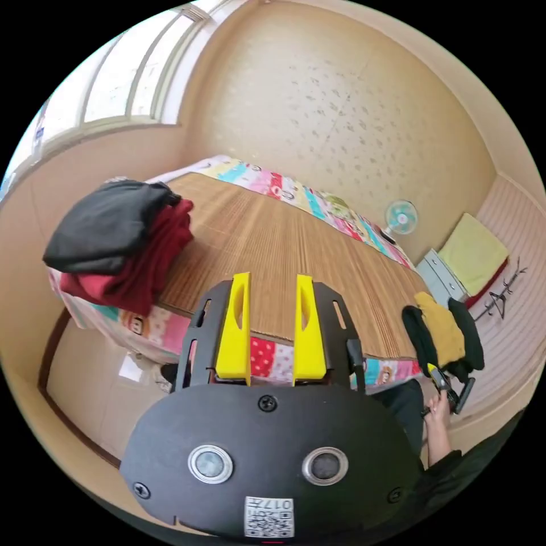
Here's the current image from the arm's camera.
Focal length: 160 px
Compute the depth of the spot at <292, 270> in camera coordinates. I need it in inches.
21.9 inches

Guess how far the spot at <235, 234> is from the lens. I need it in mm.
568 millimetres

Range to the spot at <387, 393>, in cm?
42.1 centimetres

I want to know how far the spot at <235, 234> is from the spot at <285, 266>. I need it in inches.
8.6 inches

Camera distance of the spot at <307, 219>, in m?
0.939 metres

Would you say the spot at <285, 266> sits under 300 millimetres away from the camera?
no

